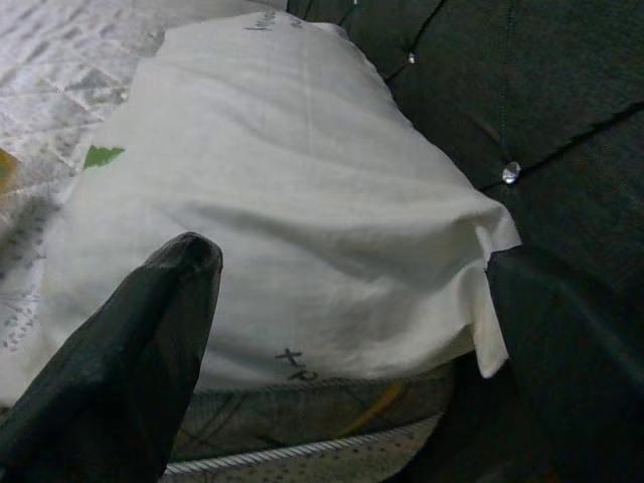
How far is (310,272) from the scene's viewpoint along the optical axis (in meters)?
0.251

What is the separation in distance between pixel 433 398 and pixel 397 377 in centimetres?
11.9

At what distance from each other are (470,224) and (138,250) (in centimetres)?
20.2

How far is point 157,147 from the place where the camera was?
11.68 inches

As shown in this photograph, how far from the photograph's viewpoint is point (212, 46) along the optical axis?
1.404 ft

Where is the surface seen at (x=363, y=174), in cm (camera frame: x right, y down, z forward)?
(2.8, -4.1, 27.2)

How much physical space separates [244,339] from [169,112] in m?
0.194

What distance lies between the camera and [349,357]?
0.873 ft

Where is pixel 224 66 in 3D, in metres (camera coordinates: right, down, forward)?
(-0.089, -0.157, 0.378)

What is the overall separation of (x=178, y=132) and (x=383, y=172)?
155 mm

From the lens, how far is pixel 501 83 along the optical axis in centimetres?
35.9

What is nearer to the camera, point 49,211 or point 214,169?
point 214,169

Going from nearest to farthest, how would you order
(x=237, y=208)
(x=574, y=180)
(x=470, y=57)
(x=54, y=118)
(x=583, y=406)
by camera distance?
(x=583, y=406) < (x=237, y=208) < (x=574, y=180) < (x=470, y=57) < (x=54, y=118)

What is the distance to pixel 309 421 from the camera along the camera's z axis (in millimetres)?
337

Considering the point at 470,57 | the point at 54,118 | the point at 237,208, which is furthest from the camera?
the point at 54,118

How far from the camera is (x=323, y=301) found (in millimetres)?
254

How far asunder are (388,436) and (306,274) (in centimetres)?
21.8

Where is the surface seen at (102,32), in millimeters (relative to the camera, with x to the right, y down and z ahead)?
(-436, -405, 813)

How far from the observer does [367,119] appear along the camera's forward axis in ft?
1.098

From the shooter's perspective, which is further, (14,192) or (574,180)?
(14,192)

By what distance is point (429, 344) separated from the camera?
0.266 meters

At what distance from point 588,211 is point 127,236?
11.81 inches

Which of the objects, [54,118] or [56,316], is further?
[54,118]
